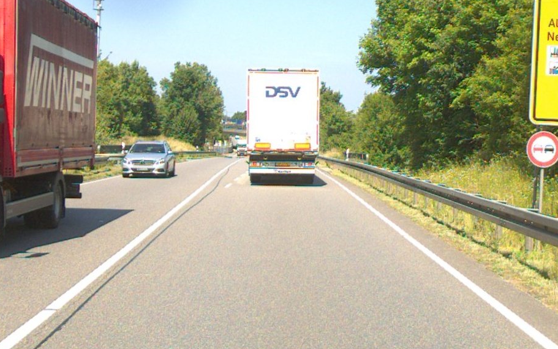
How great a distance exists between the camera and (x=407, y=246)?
15.1 meters

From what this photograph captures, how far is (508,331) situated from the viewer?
8.27m

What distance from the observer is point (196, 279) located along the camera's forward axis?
1106cm

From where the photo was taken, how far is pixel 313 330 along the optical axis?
8058mm

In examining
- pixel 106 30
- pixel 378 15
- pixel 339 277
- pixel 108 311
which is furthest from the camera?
pixel 378 15

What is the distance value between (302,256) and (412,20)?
33.0 meters

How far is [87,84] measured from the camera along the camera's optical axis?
60.5 ft

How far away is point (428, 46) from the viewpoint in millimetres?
44922

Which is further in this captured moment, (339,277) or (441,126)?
(441,126)

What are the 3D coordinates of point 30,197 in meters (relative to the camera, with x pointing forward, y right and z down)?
(15.45, -3.85, 0.33)

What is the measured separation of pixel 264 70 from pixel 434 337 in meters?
26.7

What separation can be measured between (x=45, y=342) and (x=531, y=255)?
780cm

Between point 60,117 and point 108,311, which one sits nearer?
point 108,311

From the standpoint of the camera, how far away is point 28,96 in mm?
13962

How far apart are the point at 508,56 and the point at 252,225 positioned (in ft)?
58.3

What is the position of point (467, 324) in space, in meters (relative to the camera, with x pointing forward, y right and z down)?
(8.41, 1.60, 1.22)

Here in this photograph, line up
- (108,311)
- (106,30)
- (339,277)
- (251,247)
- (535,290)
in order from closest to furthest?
1. (108,311)
2. (535,290)
3. (339,277)
4. (251,247)
5. (106,30)

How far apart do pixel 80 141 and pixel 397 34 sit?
34553mm

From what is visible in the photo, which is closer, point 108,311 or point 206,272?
point 108,311

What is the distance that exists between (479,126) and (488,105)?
5677 mm

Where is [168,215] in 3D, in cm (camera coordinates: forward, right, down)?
(2004, -223, 79)

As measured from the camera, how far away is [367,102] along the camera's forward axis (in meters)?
77.0

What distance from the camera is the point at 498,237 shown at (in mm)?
15429
